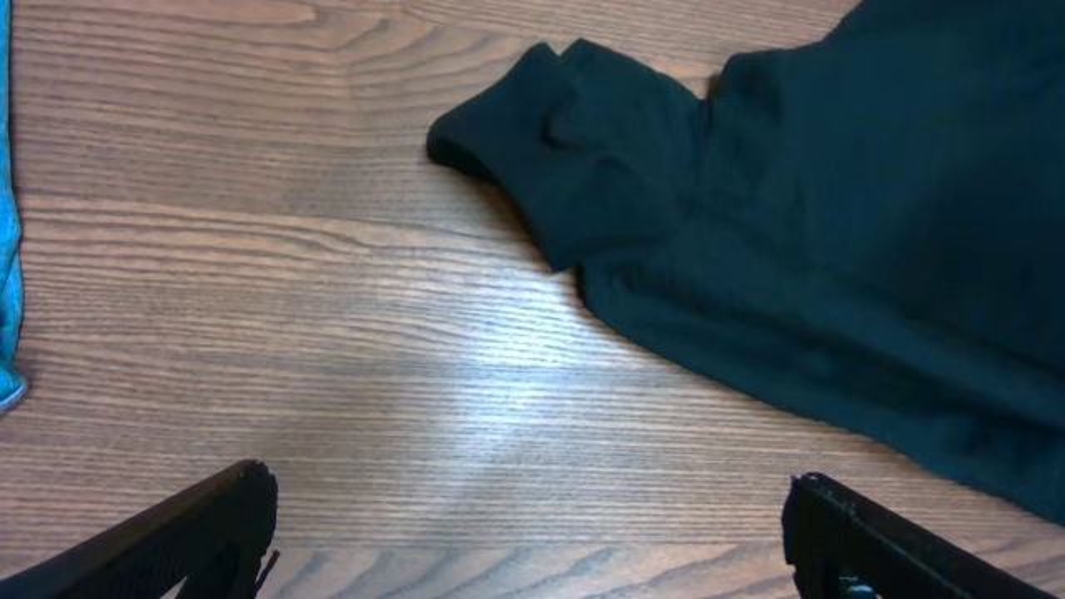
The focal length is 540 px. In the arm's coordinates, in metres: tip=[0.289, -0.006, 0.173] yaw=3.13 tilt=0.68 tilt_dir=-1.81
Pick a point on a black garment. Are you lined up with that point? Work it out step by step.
Black garment: pixel (804, 223)
Where the gripper would land, going straight down: (463, 438)
Offset right in the image ≈ 0.201 m
Offset up in the image ≈ 0.128 m
Image right, in the arm's axes = (cos(yaw), sin(yaw)) = (cos(3.13), sin(3.13)) = (-1.000, 0.012)
Image up, in the arm's axes = (-sin(yaw), cos(yaw)) = (-0.012, -1.000)
Move = offset right × image right + offset up × image up = 0.201 × (-1.000, 0.012) + 0.128 × (-0.012, -1.000) = (-0.203, -0.126) m
Goal = tip + move = (0.289, -0.006) + (-0.203, -0.126) = (0.086, -0.132) m
Length of the move = √((-0.203)² + (-0.126)²) = 0.239 m
Lined up (within 0.02 m)? 0.239 ≥ 0.02, so no
